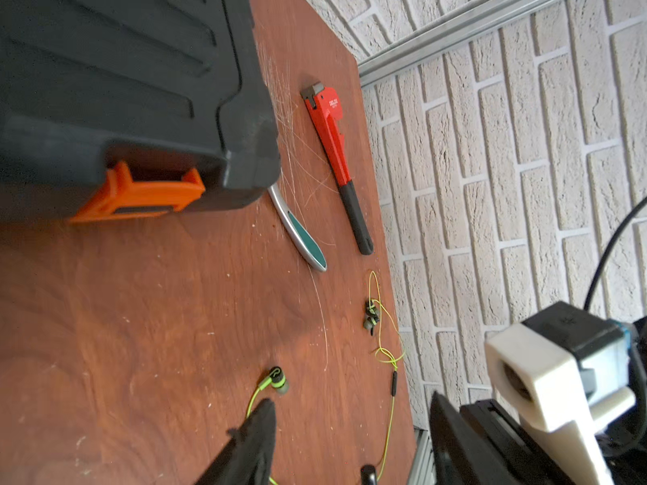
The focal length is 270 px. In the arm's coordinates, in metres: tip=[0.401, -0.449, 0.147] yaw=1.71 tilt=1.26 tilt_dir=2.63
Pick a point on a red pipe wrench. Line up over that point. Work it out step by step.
Red pipe wrench: at (322, 102)
Spot straight below the gripper: (153, 390)
Error right in the image: about 0.098 m
Error up in the image: about 0.287 m
Image right, in the arm's axes = (cos(yaw), sin(yaw)) = (cos(1.71), sin(1.71)) = (-0.139, 0.990)
Image up, in the arm's axes = (-sin(yaw), cos(yaw)) = (-0.990, -0.139)
Move = error right * image right + error up * image up = 0.098 * (-0.139, 0.990) + 0.287 * (-0.990, -0.139) = (-0.298, 0.057) m
Target = tip + move = (0.401, -0.449) + (-0.298, 0.057) = (0.103, -0.392) m
Length of the move = sqrt((-0.298)^2 + 0.057^2) = 0.303 m
Lined up already (within 0.02 m)? 0.303 >= 0.02, so no
